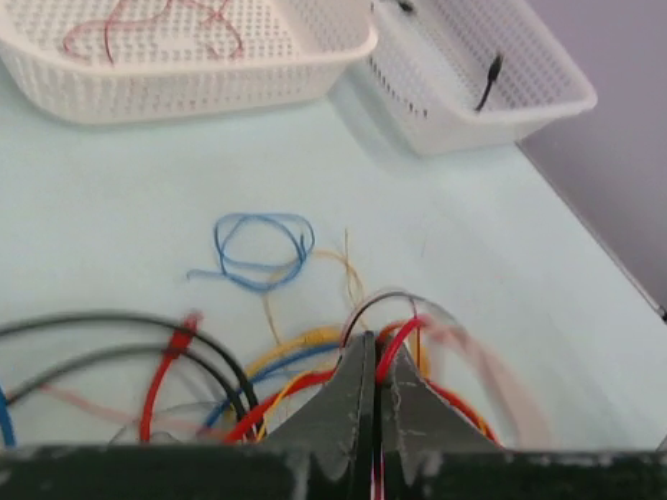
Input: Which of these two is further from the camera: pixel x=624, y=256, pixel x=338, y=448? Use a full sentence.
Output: Of pixel x=624, y=256 and pixel x=338, y=448, the one sitting further away is pixel x=624, y=256.
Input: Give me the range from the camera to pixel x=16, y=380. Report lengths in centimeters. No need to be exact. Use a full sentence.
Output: From the lens, pixel x=16, y=380 is about 37 cm away.
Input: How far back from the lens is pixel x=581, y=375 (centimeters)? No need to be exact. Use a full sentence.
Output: Pixel x=581, y=375 is at a depth of 55 cm.
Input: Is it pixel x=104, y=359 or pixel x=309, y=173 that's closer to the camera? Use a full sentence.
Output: Looking at pixel x=104, y=359 and pixel x=309, y=173, what sits nearer the lens is pixel x=104, y=359.
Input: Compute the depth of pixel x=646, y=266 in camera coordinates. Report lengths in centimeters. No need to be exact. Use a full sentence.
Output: The range from the camera to pixel x=646, y=266 is 72 cm.
